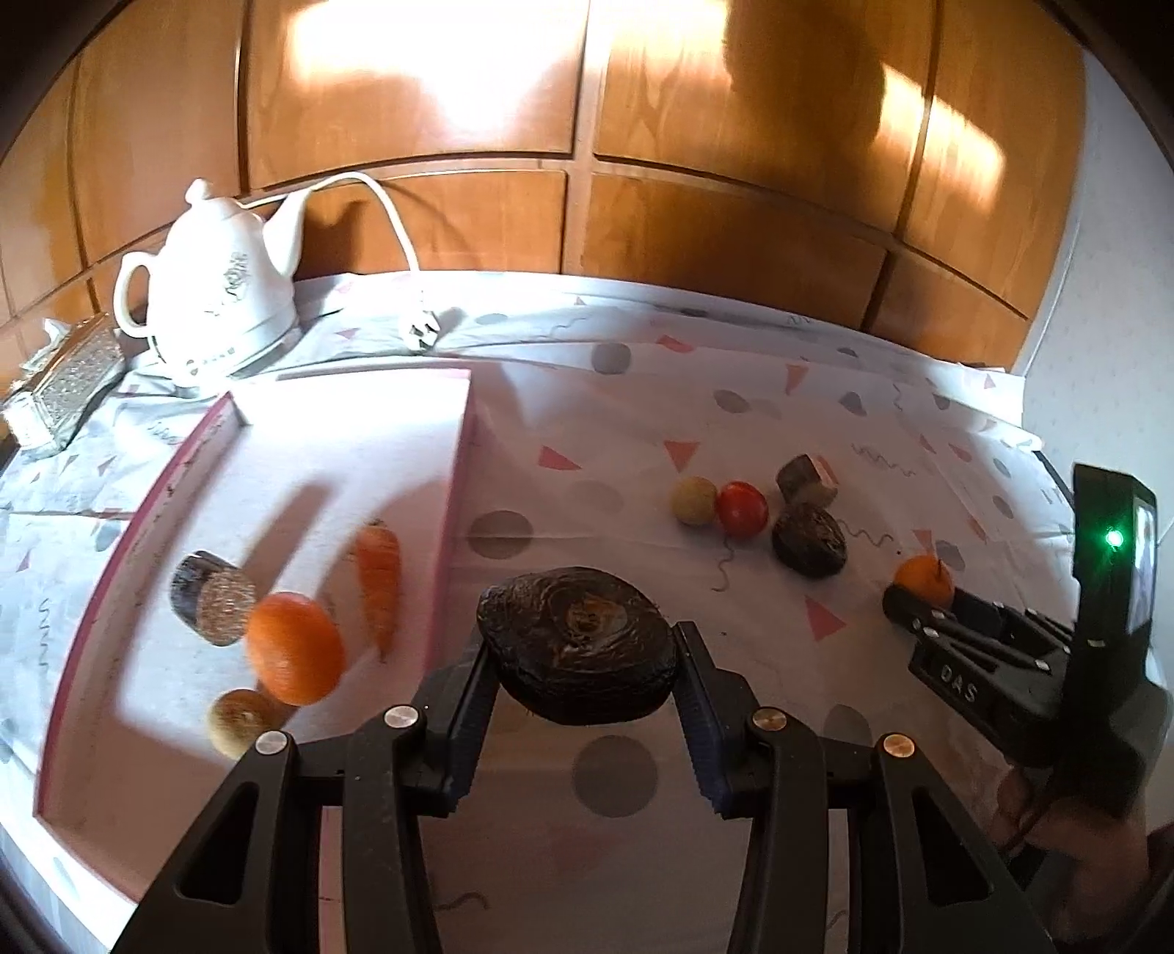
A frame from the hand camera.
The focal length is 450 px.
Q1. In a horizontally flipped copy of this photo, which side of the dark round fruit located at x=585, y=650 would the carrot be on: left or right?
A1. Right.

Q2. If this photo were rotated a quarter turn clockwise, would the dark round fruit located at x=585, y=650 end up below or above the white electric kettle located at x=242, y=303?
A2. Below.

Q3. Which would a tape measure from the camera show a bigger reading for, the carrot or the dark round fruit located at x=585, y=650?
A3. The carrot.

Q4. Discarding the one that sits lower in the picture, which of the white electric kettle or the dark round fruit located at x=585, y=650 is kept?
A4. The white electric kettle.

